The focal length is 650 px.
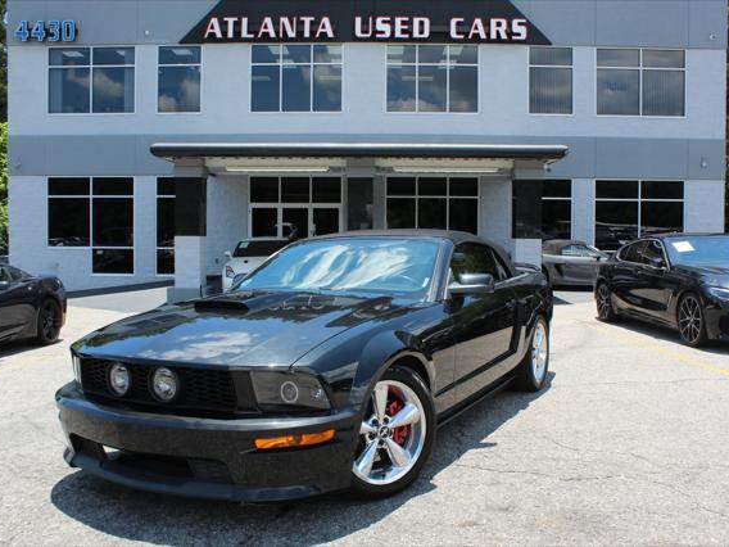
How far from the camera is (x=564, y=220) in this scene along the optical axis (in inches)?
846

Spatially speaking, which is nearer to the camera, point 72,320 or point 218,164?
point 72,320

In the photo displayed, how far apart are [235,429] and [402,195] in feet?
64.1

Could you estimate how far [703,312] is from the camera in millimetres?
7955

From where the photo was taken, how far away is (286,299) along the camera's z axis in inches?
166

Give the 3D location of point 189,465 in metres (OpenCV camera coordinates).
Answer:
(-0.84, 0.92, 3.12)

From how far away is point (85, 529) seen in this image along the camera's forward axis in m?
3.23

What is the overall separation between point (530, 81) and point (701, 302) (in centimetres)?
1502

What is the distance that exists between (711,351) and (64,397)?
294 inches

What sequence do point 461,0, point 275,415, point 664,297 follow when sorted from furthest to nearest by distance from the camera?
1. point 461,0
2. point 664,297
3. point 275,415

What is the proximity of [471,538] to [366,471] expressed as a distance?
62 centimetres

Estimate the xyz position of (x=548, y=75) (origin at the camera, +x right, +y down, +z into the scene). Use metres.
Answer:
(6.08, -6.55, 21.44)

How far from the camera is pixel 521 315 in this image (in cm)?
561

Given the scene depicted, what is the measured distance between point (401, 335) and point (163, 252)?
63.4ft

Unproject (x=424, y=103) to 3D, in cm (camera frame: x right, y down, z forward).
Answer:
(197, -562, 2150)

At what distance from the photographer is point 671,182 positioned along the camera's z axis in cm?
2157

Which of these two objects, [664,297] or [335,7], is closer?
[664,297]

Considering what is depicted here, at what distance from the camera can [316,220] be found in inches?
880

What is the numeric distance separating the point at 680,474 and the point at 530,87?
1925 centimetres

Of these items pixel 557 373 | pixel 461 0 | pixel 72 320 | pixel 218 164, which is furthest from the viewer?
pixel 461 0

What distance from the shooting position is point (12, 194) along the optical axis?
22119 mm

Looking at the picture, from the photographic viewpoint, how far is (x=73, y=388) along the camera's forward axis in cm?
367
